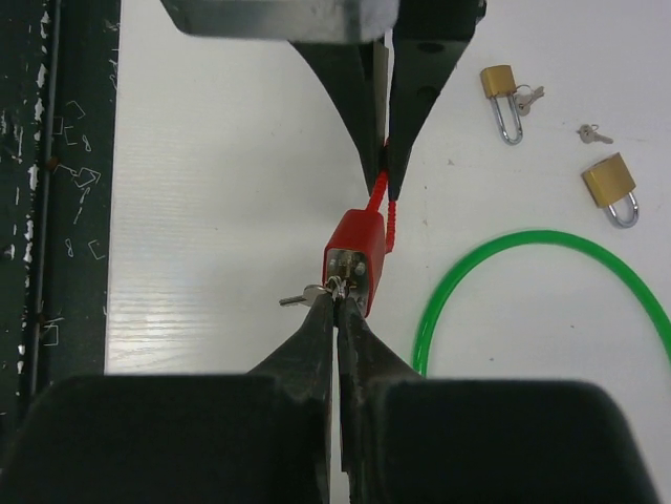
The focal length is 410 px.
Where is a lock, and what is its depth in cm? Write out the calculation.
Position in the image: (609, 181)
Endpoints: (599, 161), (632, 226)
Size in pixels = √((632 - 599)² + (226 - 161)²) = 73 px
Physical size ≈ 7.3 cm
Distance = focal length · physical size / size in pixels = 410 · 7.3 / 73 = 41.0 cm
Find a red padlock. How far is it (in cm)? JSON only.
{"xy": [354, 251], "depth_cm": 14.4}
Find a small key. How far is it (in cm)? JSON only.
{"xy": [588, 133], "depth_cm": 41.2}
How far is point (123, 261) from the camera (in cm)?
27.3
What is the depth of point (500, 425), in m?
0.032
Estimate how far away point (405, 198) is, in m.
0.342
